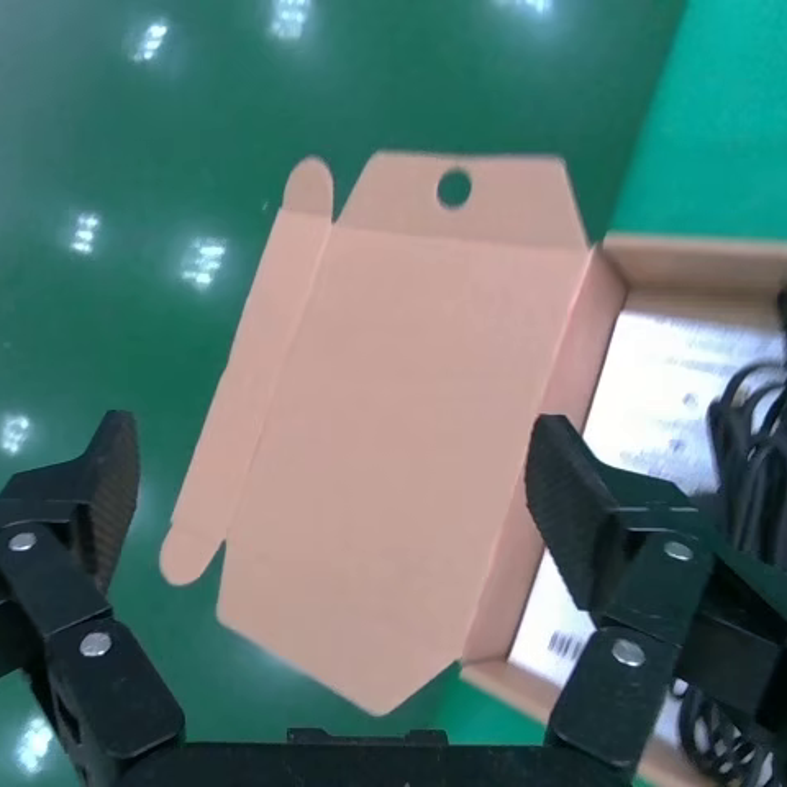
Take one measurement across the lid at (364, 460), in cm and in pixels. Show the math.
Real span ≈ 35.4 cm
Opposite edges: (294, 666), (470, 156)
Span in the image = √((470 - 294)² + (666 - 156)²) = 540 px
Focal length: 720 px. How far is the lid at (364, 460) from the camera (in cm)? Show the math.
Distance from the camera = focal length × real span / span in the image = 720 × 35.4 / 540 = 47.2 cm
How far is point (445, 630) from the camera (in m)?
0.406
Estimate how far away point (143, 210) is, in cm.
69.3
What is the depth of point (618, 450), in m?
0.372
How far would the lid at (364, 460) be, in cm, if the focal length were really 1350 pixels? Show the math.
Distance from the camera = focal length × real span / span in the image = 1350 × 35.4 / 540 = 88.5 cm
